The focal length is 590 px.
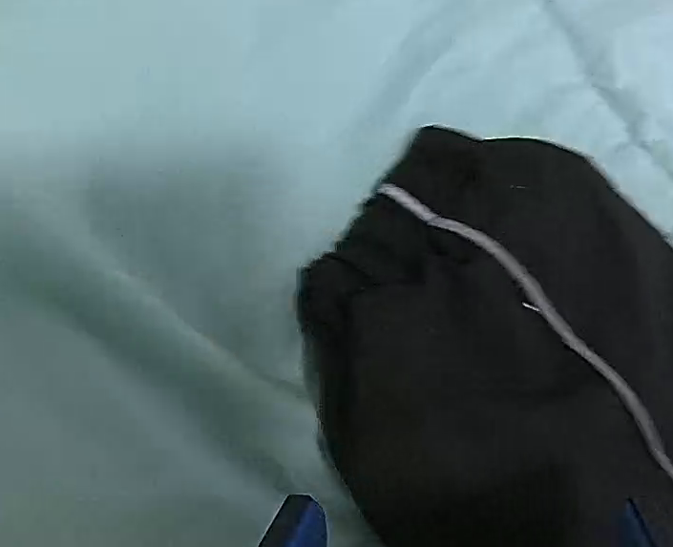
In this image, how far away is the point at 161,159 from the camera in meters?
0.172

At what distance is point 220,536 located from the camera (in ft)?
0.493

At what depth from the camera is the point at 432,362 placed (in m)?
0.172

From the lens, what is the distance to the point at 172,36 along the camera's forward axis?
0.182 m

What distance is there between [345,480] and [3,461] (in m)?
0.100

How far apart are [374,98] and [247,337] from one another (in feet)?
0.308

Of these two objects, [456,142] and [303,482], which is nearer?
[303,482]

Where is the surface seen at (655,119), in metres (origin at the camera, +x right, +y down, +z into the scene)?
(0.157, -0.084, 0.266)

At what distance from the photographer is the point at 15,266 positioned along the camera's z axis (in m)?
0.151

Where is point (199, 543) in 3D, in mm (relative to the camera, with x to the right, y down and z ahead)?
(-41, 71, 148)

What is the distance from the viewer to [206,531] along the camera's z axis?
0.492 ft

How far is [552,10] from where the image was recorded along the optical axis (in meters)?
0.255

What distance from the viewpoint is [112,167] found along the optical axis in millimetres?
166

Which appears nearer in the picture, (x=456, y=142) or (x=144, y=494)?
(x=144, y=494)

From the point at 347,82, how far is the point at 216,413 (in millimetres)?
118

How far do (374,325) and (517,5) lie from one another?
171 millimetres

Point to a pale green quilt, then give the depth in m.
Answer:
[38,16], 0.167 m
